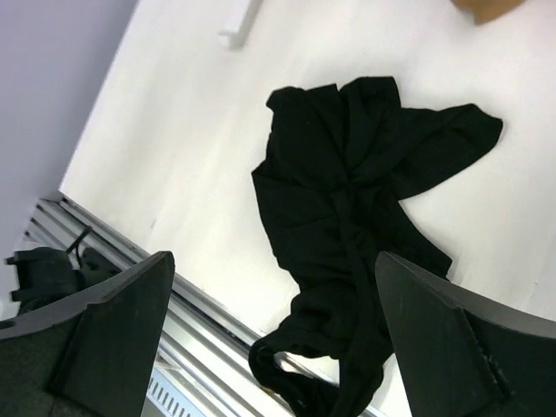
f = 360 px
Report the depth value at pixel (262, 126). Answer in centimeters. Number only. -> 48.0
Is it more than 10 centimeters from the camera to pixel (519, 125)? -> Yes
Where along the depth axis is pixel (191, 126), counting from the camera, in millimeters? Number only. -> 546
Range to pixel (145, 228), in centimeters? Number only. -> 55.0
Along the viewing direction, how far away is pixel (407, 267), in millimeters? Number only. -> 122
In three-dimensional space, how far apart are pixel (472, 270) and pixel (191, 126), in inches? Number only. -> 16.7
